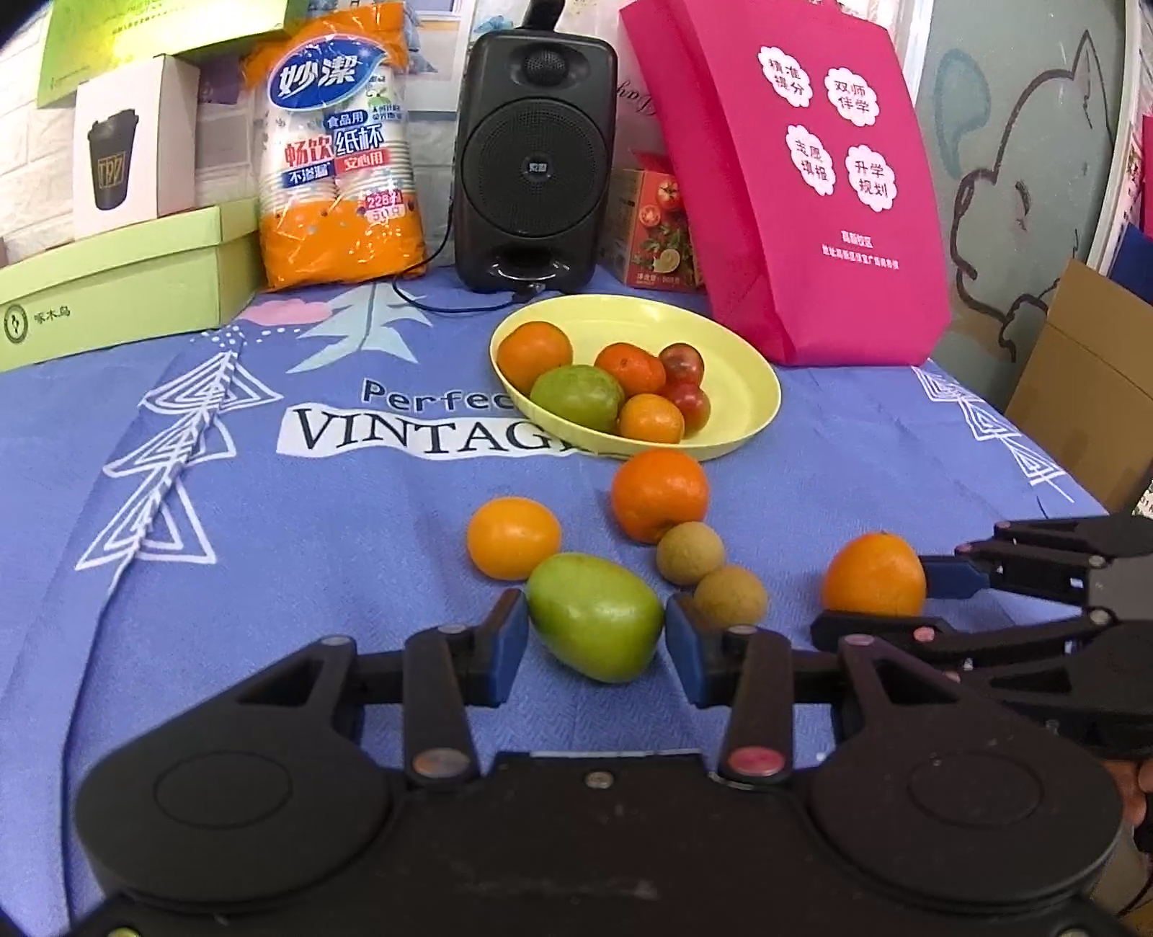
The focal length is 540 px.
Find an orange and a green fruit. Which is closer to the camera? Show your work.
Orange: pixel (662, 486), depth ≈ 21.0 cm
Green fruit: pixel (598, 616), depth ≈ 14.2 cm
Comparison: 14.2 < 21.0
Closer: green fruit
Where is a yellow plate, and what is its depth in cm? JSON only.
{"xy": [742, 388], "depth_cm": 34.8}
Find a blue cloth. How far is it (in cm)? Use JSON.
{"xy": [181, 538], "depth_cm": 17.4}
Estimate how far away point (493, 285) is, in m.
0.42
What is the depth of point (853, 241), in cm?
41.9
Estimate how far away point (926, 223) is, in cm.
44.8
